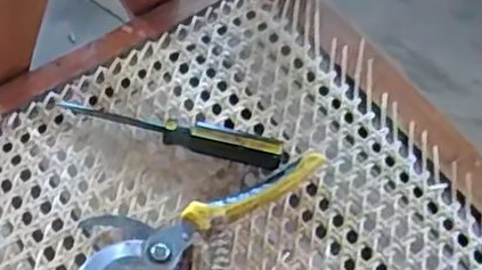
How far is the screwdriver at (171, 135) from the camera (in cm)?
52.4
